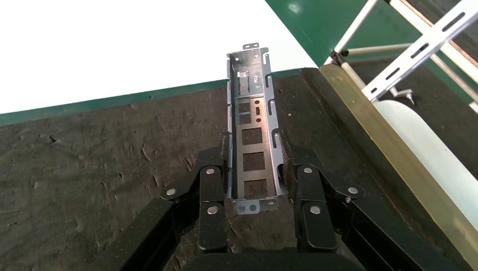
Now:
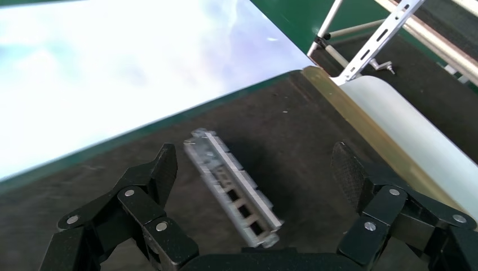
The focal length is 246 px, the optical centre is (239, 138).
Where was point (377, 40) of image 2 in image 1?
[412, 57]
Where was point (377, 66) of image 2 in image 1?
[396, 93]
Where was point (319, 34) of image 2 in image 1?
[337, 50]
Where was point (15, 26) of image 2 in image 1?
out of view
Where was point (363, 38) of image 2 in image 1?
[384, 61]
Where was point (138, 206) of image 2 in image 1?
on the gripper
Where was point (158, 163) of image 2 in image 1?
on the gripper
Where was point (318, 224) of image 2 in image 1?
out of view
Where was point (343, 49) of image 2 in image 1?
[360, 70]
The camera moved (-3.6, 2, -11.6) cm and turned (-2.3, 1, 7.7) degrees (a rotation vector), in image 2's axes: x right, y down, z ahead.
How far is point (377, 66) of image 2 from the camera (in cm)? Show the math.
In image 1: (396, 93)
Lens distortion: small
Without the rotation = (396, 93) rotated by (2.3, -1, -7.7) degrees = (383, 63)
Parallax in x = 383 - 377 = 6 px, too small to triangulate
Estimated depth ≈ 120.6 cm
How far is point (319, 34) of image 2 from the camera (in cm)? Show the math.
In image 1: (337, 50)
Lens distortion: small
Without the rotation = (337, 50) rotated by (2.3, -1, -7.7) degrees = (320, 27)
Parallax in y = 27 - 34 = -7 px, too small to triangulate
Estimated depth ≈ 101.5 cm
